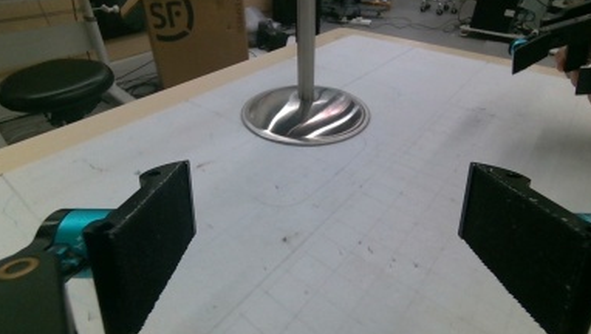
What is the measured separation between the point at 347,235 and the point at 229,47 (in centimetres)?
188.0

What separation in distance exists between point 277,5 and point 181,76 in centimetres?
159.9

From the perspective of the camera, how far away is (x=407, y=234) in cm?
24.5

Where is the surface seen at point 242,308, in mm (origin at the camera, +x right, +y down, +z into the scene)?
(-32, 84, 199)

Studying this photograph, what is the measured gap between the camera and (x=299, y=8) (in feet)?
1.062

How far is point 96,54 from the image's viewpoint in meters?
1.677

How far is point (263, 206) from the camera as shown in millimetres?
268

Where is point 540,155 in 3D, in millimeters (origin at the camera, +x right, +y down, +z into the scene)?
(239, -11, 326)

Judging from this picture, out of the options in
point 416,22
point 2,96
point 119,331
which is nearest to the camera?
point 119,331

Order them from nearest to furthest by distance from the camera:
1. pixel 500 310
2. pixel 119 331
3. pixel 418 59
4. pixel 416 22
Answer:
1. pixel 119 331
2. pixel 500 310
3. pixel 418 59
4. pixel 416 22

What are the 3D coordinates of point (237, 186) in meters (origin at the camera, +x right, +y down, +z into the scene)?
(-0.050, 0.016, 0.288)

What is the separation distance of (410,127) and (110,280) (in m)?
0.350

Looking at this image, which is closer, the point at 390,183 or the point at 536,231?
the point at 536,231

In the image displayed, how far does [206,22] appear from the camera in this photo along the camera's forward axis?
5.872ft

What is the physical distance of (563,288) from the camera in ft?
0.219

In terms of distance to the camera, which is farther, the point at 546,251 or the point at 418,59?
the point at 418,59

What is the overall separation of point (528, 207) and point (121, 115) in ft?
1.386

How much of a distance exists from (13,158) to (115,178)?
0.130m

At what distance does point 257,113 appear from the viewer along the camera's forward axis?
1.255 feet

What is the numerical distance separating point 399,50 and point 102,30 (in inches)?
91.04

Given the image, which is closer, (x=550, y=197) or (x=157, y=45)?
(x=550, y=197)

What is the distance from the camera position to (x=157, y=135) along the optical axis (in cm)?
35.5

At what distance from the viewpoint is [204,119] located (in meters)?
0.382
